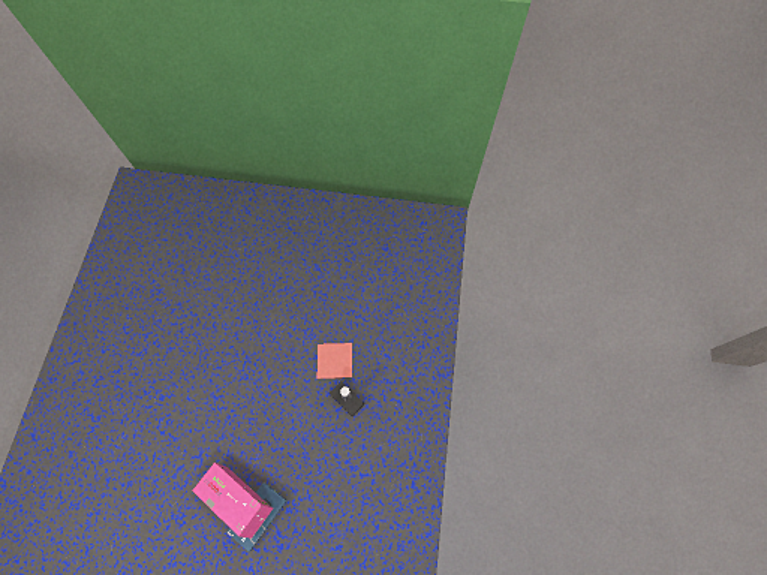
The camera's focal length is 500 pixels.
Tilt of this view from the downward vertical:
21°
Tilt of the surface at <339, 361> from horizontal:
0°
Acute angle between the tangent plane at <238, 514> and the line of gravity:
75°
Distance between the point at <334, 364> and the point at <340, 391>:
10.0 cm
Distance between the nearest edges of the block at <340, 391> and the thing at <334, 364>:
1.0 cm
